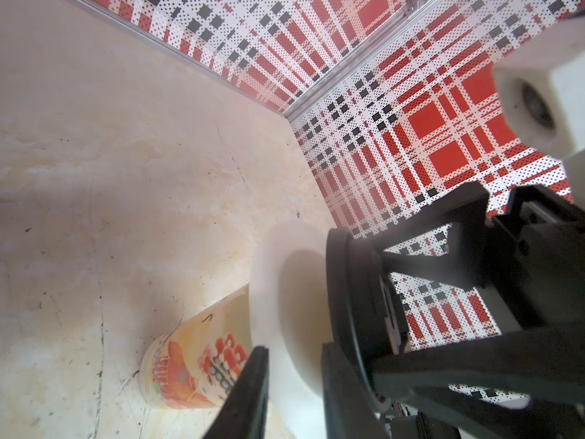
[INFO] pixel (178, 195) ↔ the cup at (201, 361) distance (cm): 21.8
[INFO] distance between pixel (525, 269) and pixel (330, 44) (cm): 71.7
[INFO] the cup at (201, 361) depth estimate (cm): 15.6
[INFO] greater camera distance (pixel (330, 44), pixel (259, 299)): pixel (330, 44)
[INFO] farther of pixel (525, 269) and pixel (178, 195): pixel (178, 195)
